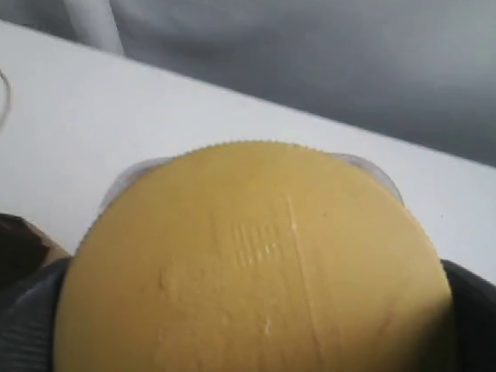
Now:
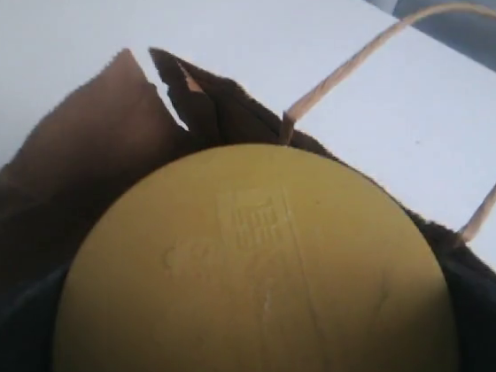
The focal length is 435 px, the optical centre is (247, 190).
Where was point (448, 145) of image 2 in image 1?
[159, 154]
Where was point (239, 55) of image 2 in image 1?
out of view
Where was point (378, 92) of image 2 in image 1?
[102, 128]
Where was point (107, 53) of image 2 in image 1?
out of view
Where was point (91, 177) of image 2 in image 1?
out of view
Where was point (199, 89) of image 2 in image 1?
out of view
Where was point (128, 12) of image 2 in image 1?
out of view
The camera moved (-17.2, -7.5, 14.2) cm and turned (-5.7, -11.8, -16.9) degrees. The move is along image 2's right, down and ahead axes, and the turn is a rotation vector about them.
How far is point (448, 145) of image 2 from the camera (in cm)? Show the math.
In image 1: (159, 154)
Lens distortion: small
With the camera's turn undone = (159, 154) rotated by (5.7, 11.8, 16.9) degrees = (268, 100)
Shift in x = 268 - 448 = -180 px
Pixels from centre = 268 - 247 = 21 px
Depth = (focal length * move right - pixels from centre * move ahead) / shift = (435 * (-17.2) - 21 * 14.2) / (-180) = (-7482 - 298.2) / (-180) = -7780.2 / (-180) = 43.2 cm
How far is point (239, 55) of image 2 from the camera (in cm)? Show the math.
In image 1: out of view, so can't triangulate
Depth ~ 48.9 cm
